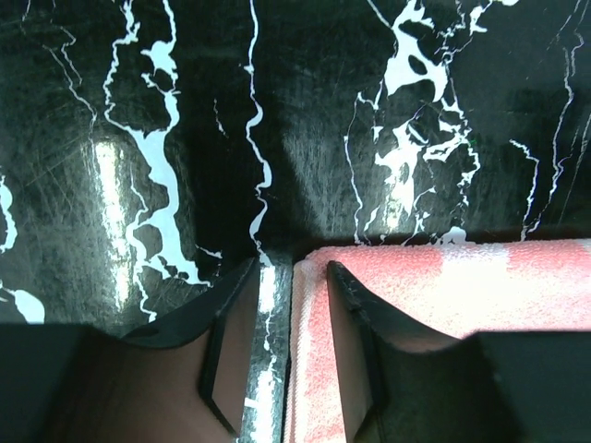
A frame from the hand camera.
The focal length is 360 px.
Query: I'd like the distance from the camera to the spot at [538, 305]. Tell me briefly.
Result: Depth: 18.7 cm.
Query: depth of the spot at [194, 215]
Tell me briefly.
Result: Around 13.9 cm.
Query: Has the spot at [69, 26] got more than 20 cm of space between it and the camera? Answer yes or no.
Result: no
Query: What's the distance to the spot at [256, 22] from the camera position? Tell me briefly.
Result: Depth: 12.1 cm.
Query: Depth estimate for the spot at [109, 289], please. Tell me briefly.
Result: Estimated at 14.1 cm.
